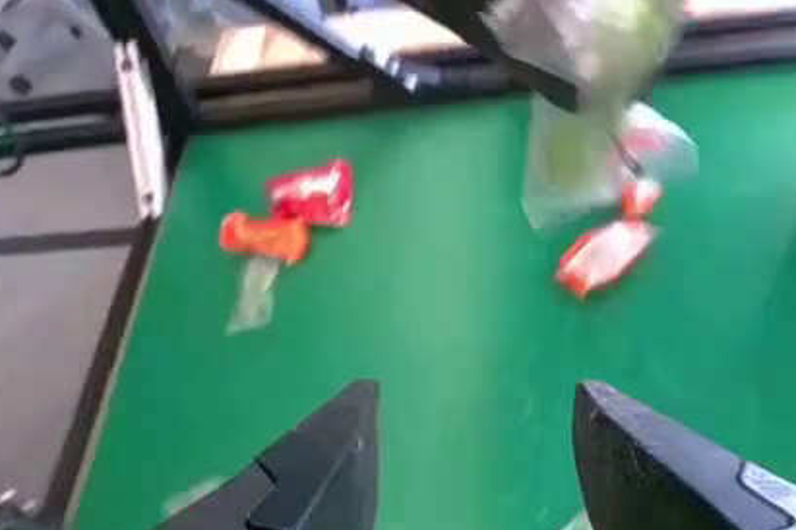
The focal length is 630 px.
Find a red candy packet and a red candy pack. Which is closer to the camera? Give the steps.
Red candy packet: at (611, 246), depth ≈ 46.2 cm
Red candy pack: at (308, 194), depth ≈ 53.6 cm
Depths: 46.2 < 53.6
Closer: red candy packet
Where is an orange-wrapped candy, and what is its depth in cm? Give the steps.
Location: (270, 236)
Edges: (219, 232), (308, 243)
Size in the image = √((308 − 219)² + (243 − 232)²) = 90 px
Actual size ≈ 7.7 cm
Depth = focal length × actual size ÷ size in the image = 630 × 7.7 ÷ 90 = 53.9 cm
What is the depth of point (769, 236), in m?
0.47
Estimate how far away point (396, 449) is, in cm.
41.0
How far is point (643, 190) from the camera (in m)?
0.50
